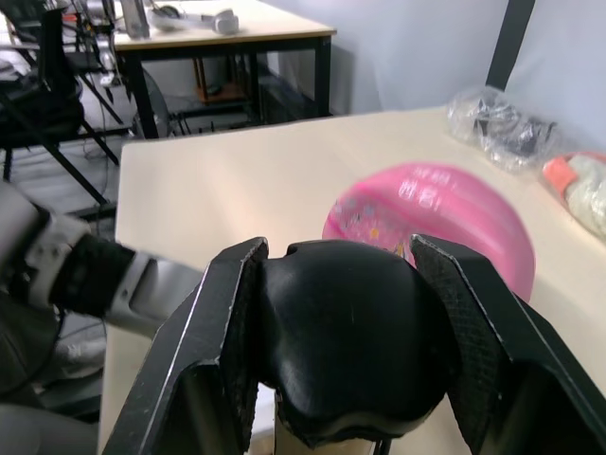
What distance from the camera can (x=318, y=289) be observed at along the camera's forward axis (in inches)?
2.88

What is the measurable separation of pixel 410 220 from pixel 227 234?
0.280 meters

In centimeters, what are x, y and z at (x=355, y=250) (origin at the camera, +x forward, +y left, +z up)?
(8.5, -1.2, -0.6)

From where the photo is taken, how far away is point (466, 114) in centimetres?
69.9

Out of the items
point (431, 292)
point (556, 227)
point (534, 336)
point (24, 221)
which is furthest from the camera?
point (556, 227)

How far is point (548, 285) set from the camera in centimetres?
41.1

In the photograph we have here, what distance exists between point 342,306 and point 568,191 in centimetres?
57.2

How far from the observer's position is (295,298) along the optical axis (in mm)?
72

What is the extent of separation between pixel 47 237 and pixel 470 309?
11.12 inches

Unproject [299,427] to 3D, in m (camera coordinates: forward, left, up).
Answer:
(0.062, 0.000, -0.034)

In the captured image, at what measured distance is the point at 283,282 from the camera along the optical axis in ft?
0.249

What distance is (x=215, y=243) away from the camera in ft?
1.575

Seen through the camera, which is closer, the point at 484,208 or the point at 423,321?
the point at 423,321

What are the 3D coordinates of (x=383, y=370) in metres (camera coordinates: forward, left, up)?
(0.065, -0.014, -0.026)

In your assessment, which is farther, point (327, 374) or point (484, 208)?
point (484, 208)

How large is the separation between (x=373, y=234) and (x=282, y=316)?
0.246 metres

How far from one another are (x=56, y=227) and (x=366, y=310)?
0.270 m

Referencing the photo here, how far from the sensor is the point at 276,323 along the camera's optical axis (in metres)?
0.069

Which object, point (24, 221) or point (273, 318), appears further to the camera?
point (24, 221)

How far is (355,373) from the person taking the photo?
6.4cm

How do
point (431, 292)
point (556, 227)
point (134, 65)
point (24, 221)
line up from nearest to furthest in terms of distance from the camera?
point (431, 292), point (24, 221), point (556, 227), point (134, 65)

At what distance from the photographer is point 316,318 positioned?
0.069 meters
